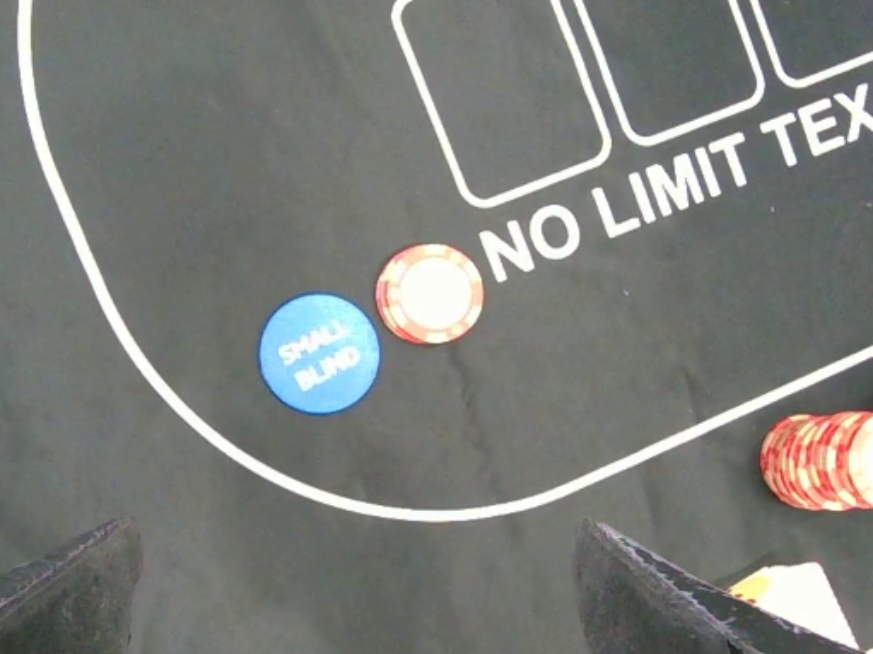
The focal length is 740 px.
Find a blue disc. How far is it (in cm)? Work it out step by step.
Position in the image: (320, 354)
Edges: (276, 397), (362, 311)
Size in pixels = √((362 - 276)² + (397 - 311)²) = 122 px
True size ≈ 4.9 cm
Depth = focal length × true size / size in pixels = 740 × 4.9 / 122 = 29.7 cm
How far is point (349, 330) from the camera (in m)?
0.299
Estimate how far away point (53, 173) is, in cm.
28.6
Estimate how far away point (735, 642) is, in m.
0.086
